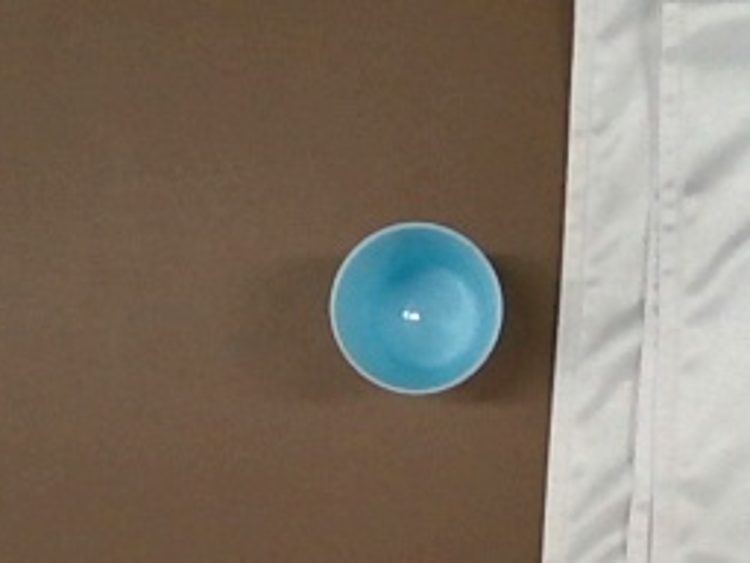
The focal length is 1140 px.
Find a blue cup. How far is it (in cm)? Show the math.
Position in the image: (417, 306)
Endpoints: (417, 224), (417, 394)
Span in pixels = 394 - 224 = 170 px
Real span: about 8.1 cm
Distance from the camera = focal length * real span / span in pixels = 1140 * 8.1 / 170 = 54.3 cm
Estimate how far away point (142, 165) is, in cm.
59.0
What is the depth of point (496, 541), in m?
0.590
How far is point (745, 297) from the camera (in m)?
0.575
